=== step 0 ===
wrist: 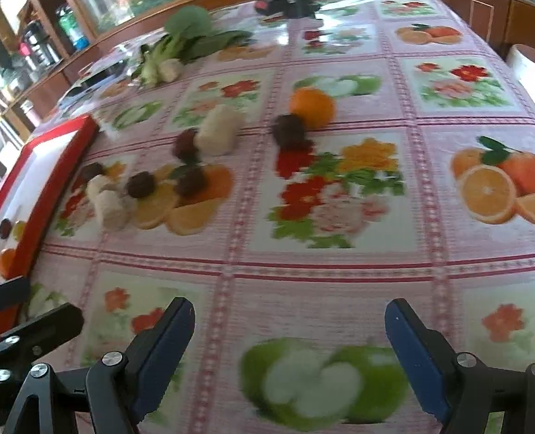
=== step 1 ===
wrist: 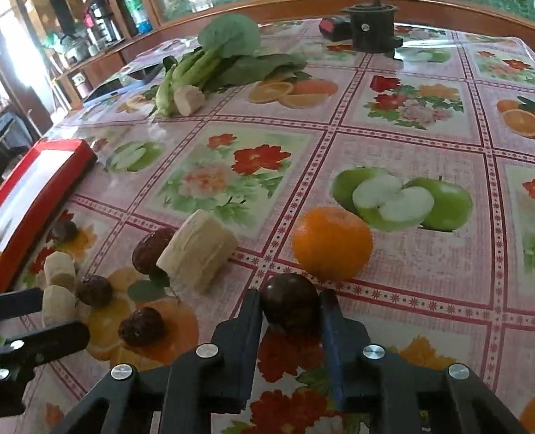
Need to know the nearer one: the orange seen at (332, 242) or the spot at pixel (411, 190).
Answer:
The orange seen at (332, 242).
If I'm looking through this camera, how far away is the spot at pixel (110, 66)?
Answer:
123.7 cm.
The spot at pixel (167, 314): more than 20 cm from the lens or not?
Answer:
No.
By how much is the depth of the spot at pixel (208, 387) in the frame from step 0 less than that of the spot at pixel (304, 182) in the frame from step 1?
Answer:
4.6 cm.
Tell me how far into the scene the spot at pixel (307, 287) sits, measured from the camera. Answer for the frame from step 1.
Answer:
11.1 cm.
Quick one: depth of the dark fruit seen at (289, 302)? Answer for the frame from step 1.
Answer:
10.8 cm.
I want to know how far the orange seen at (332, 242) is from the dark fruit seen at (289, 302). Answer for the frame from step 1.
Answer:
3.0 cm.
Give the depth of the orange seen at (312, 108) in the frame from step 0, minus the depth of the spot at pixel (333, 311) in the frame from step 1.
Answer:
9.5 cm.
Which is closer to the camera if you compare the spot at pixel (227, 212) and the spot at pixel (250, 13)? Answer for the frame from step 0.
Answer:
The spot at pixel (227, 212).
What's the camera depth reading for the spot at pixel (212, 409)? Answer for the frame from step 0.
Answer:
12.3 cm.
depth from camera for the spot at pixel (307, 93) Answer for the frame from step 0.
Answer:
19.6 cm.
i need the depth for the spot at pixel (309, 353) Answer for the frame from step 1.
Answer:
11.3 cm.
